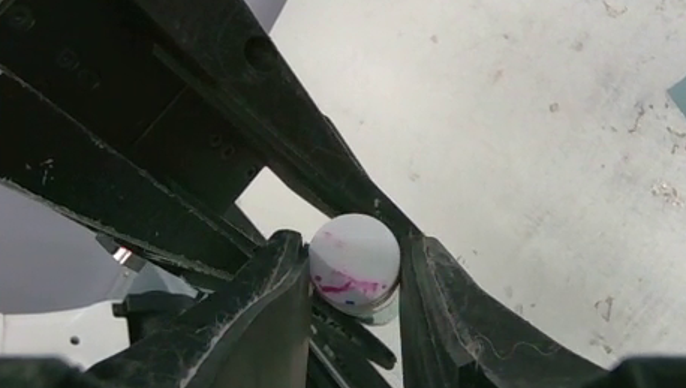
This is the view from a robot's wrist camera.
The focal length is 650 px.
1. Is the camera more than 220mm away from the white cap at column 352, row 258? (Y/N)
N.
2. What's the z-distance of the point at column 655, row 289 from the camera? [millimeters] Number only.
375
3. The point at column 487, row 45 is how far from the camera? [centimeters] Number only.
49.5
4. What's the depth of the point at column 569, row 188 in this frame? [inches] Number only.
16.7
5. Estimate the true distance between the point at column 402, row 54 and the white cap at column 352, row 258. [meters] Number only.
0.446
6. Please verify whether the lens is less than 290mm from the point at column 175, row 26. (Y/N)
Y.
